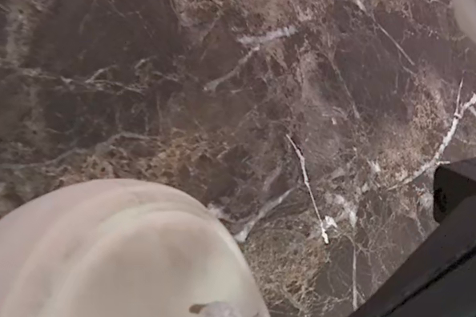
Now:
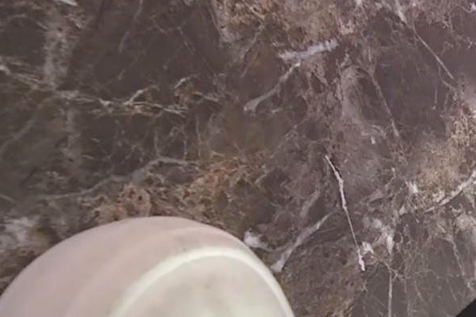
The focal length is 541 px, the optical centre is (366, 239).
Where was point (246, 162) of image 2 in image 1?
[207, 139]
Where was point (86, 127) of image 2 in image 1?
[48, 103]
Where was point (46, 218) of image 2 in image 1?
[12, 186]
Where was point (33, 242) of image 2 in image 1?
out of view
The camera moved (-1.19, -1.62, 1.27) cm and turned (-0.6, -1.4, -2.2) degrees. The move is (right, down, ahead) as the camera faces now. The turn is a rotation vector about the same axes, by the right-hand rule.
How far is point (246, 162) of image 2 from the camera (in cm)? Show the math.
In image 1: (207, 139)
Lens distortion: small, but non-square pixels can throw off triangulation
Depth by eye ≈ 22.4 cm
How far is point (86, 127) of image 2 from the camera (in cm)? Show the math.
In image 1: (48, 103)
Lens distortion: small, but non-square pixels can throw off triangulation
Depth by eye ≈ 17.6 cm
